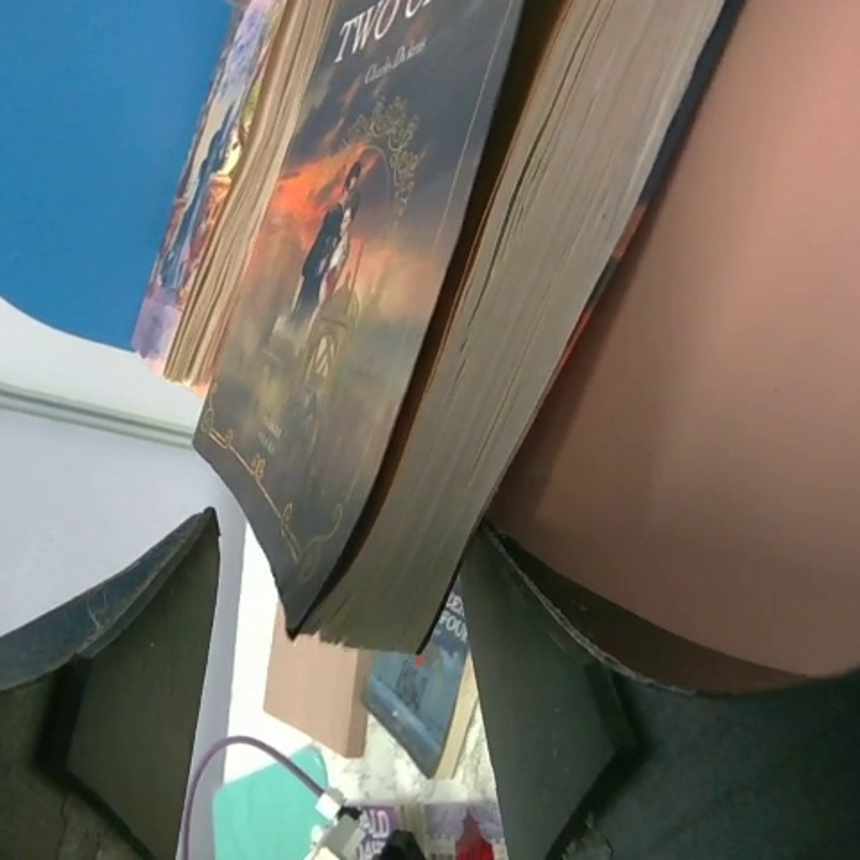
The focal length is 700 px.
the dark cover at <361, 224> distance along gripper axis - 7 cm
